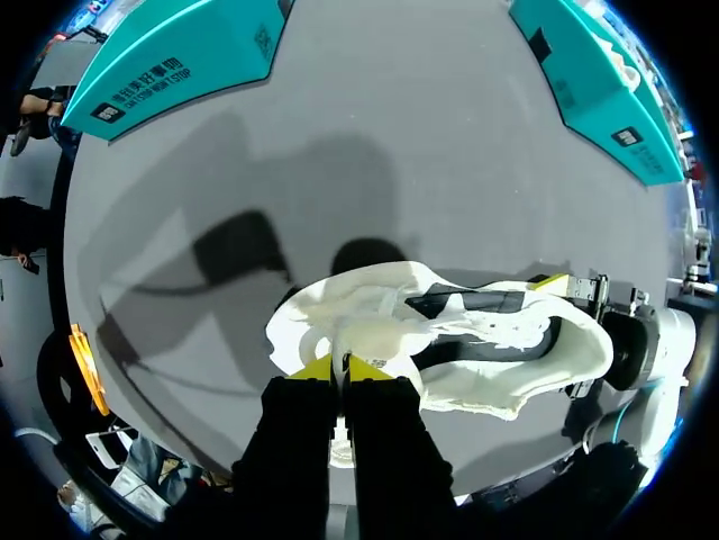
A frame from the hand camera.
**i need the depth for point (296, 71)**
20.0 centimetres.

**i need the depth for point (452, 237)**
20.7 centimetres.

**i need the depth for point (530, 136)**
18.8 centimetres.

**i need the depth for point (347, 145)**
20.5 centimetres.

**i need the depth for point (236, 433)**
24.3 centimetres.

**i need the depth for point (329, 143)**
20.6 centimetres.

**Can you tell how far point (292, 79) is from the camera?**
20.1 centimetres.

